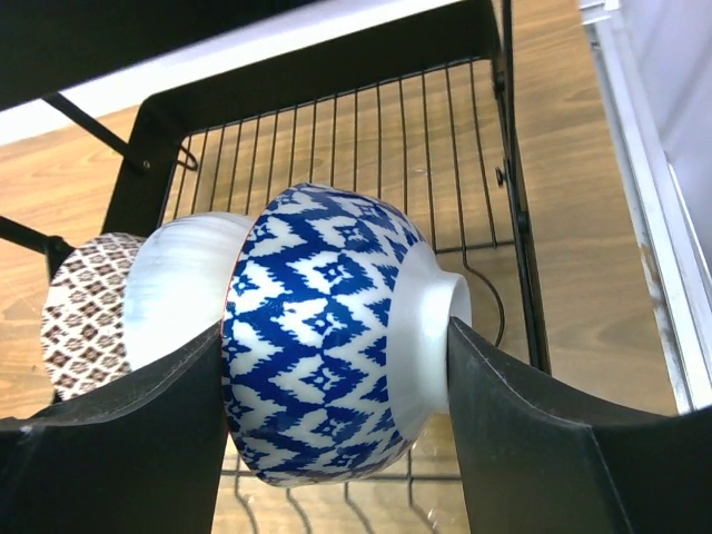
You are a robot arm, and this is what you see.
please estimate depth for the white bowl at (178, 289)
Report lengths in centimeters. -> 19.5 cm
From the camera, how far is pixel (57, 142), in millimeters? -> 515 mm
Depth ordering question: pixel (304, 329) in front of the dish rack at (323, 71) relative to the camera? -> yes
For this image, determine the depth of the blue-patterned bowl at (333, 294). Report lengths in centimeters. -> 11.5 cm
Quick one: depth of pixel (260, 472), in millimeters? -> 127 mm
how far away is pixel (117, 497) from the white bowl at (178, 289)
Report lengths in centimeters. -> 13.5 cm
